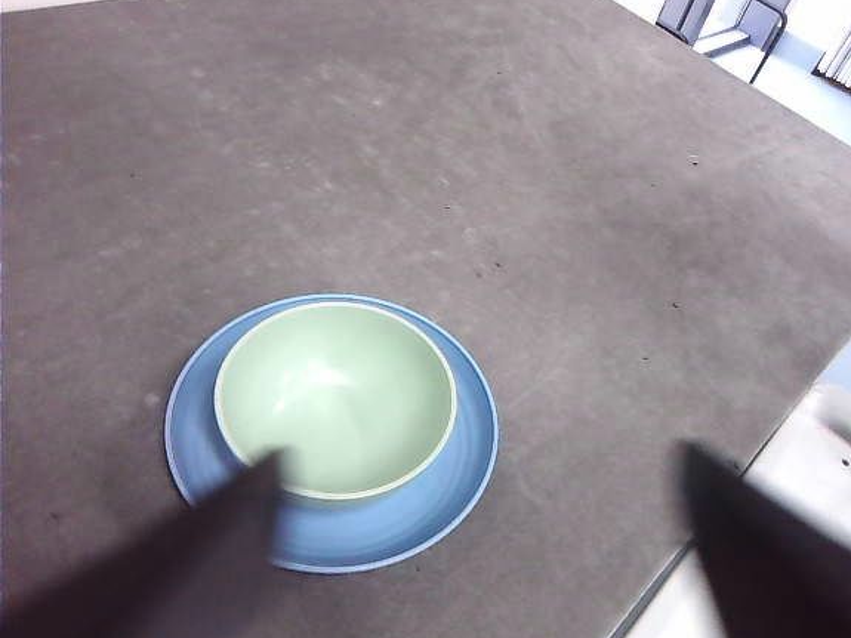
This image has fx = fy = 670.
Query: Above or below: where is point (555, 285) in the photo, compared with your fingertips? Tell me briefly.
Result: In the photo, point (555, 285) is above the fingertips.
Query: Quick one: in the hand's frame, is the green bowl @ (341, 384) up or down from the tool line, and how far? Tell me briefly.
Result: It's 5.5 inches down.
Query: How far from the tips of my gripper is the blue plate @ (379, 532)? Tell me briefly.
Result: Around 11.5 inches to the blue plate.
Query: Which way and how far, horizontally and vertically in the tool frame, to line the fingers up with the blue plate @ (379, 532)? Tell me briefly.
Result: Move 2.4 inches left and 7.5 inches down.
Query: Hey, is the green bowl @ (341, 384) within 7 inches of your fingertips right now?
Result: no
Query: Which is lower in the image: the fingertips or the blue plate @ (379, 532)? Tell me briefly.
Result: In the image, the blue plate @ (379, 532) appears lower than the fingertips.
